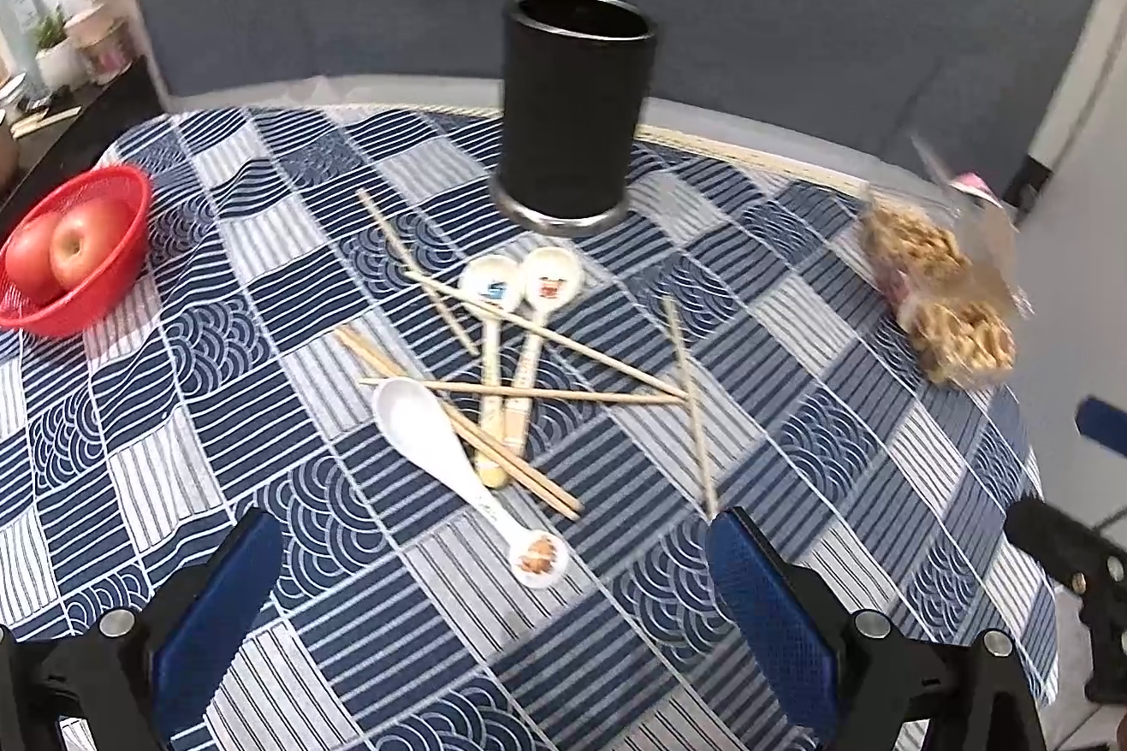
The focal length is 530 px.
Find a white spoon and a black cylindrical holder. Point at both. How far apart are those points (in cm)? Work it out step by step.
White spoon: at (442, 450), depth ≈ 28.1 cm
Black cylindrical holder: at (575, 112), depth ≈ 30.8 cm
Gap in the image plane ≈ 22.3 cm
Depth gap = 30.8 - 28.1 = 2.7 cm
Straight-line distance = sqrt(gap in the image plane^2 + depth gap^2) = sqrt(22.3^2 + 2.7^2) = 22.5 cm
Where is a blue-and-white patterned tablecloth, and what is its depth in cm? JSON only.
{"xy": [408, 664], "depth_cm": 23.0}
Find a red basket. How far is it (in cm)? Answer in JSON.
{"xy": [66, 253], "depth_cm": 28.8}
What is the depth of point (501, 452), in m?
0.28
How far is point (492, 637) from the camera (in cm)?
23.9
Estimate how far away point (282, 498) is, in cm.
27.4
